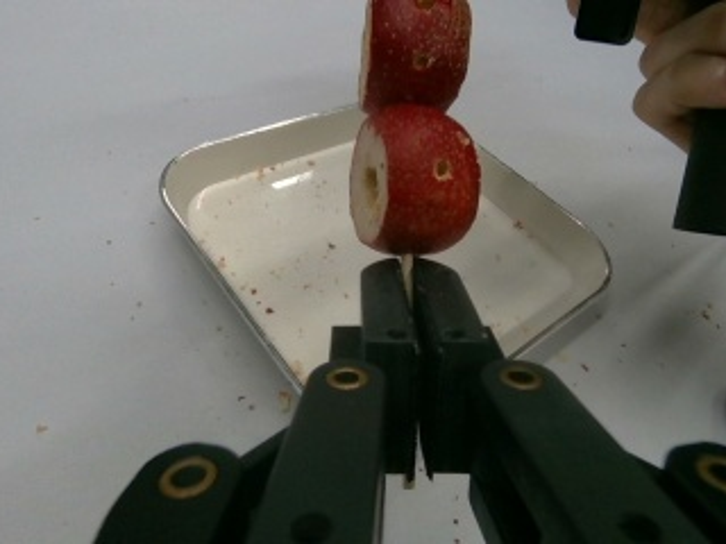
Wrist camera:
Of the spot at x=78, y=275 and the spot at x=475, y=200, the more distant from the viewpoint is the spot at x=78, y=275.
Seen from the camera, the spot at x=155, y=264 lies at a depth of 7.5 inches.
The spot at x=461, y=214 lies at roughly 3.6 inches from the camera.
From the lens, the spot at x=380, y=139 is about 3.5 inches away.
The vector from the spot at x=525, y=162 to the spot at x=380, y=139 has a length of 8.6 inches.
